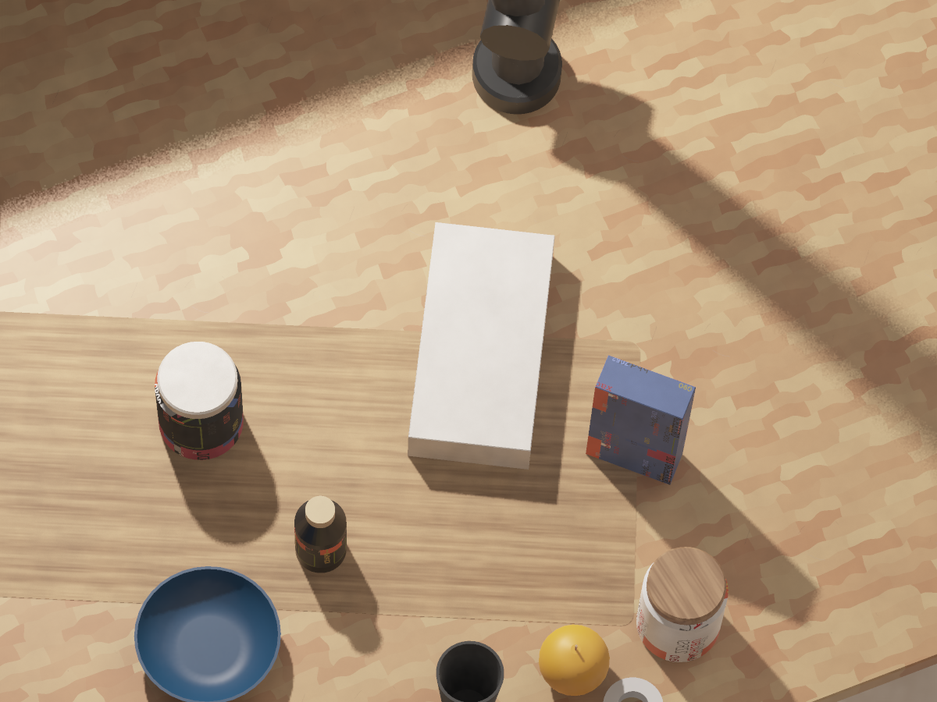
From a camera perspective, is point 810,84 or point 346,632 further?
point 810,84

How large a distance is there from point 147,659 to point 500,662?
14.40 inches

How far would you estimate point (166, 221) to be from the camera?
430.8cm

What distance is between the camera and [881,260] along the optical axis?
431.2 cm

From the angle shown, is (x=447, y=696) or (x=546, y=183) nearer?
(x=447, y=696)

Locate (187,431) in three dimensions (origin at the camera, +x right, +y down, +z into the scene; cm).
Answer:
(-28.7, 8.3, 412.4)

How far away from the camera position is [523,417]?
164.19 inches

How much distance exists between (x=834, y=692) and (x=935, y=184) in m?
0.592

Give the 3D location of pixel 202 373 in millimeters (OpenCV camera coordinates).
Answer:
(-270, 23, 4106)

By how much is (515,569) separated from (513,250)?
0.342 metres

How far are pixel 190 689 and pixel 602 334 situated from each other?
0.586 meters

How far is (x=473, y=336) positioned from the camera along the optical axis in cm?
420.6

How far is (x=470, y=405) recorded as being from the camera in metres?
4.174

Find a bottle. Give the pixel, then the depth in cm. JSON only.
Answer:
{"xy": [320, 534], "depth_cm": 407.2}

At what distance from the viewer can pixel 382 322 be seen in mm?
4267

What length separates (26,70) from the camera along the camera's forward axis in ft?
14.357

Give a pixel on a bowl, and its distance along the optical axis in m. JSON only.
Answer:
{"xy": [207, 635], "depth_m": 4.115}

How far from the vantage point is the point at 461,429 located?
416.3 centimetres
